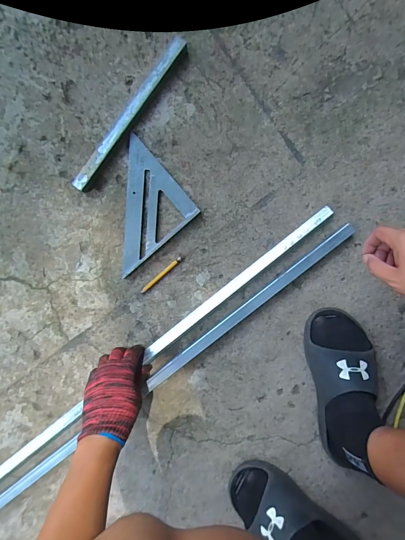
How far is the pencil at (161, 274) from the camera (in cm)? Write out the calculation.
Opposite edges: (141, 293), (182, 256)
Actual size across the view ~ 9.9 cm
Size in the image = sqrt((182 - 141)**2 + (293 - 256)**2) = 55 px
Focal length ~ 310 px
Depth = focal length * actual size / size in the image = 310 * 9.9 / 55 = 55.8 cm
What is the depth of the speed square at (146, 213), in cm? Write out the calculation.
Opposite edges: (133, 133), (125, 277)
Actual size across the view ~ 25.2 cm
Size in the image = sqrt((133 - 125)**2 + (277 - 133)**2) = 144 px
Depth = focal length * actual size / size in the image = 310 * 25.2 / 144 = 54.2 cm
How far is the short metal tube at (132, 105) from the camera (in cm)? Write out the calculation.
Opposite edges: (184, 39), (75, 188)
Actual size across the view ~ 30.9 cm
Size in the image = sqrt((184 - 75)**2 + (188 - 39)**2) = 185 px
Depth = focal length * actual size / size in the image = 310 * 30.9 / 185 = 51.8 cm
